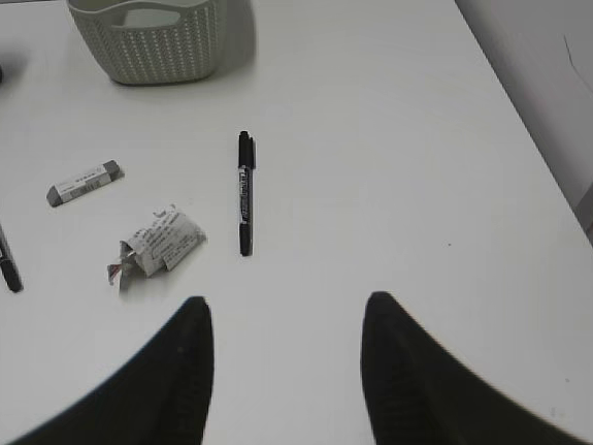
Question: To get the paper at [159, 245] to the basket at [144, 41], which way does it have to go in the frame: down or up?
[1] down [2] up
Answer: 2

Question: Which direction in the image should the paper at [159, 245] move to be in line with the gripper? Choose right or left.
[1] left [2] right
Answer: 2

Question: Based on the image, should the gripper go right or left to steer clear of the basket at [144, 41]?
[1] right [2] left
Answer: 1

Question: If the gripper moves 0.38 metres forward, will its fingertips overshoot the paper at [159, 245]?
[1] Yes [2] No
Answer: 1

